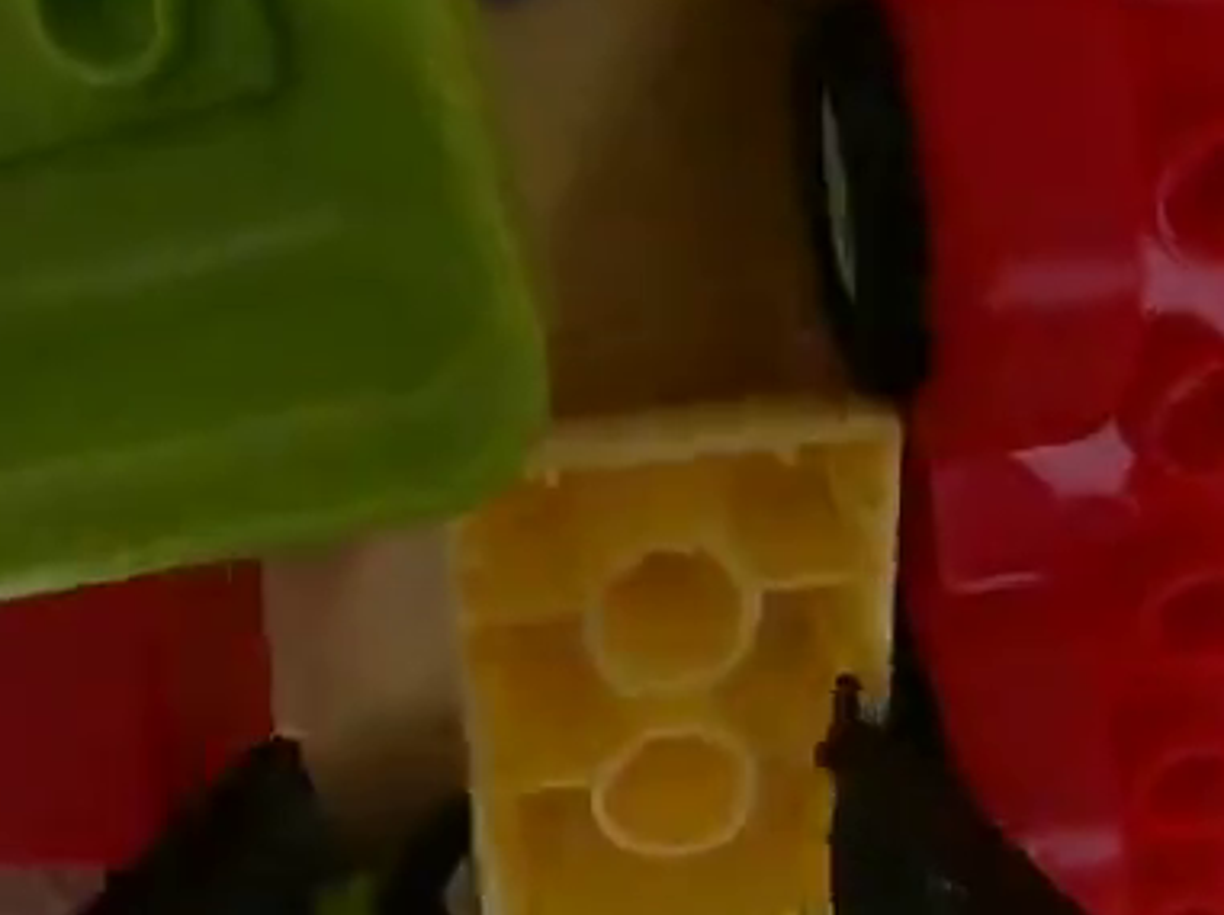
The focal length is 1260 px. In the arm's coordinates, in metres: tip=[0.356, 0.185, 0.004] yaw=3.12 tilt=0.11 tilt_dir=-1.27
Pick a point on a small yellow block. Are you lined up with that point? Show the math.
Small yellow block: pixel (673, 801)
Where the gripper would land: (573, 797)
Offset right in the image ≈ 0.007 m
Offset up in the image ≈ 0.000 m
Image right, in the arm's axes = (cos(yaw), sin(yaw)) = (cos(3.12), sin(3.12)) = (-1.000, 0.022)
Image up, in the arm's axes = (-sin(yaw), cos(yaw)) = (-0.022, -1.000)
Move = offset right * image right + offset up * image up = 0.007 * (-1.000, 0.022) + 0.000 * (-0.022, -1.000) = (-0.007, 0.000) m
Target = tip + move = (0.356, 0.185) + (-0.007, 0.000) = (0.349, 0.185) m
Length of the move = sqrt((-0.007)^2 + 0.000^2) = 0.007 m
Lined up (within 0.02 m)? 0.007 < 0.02, so yes
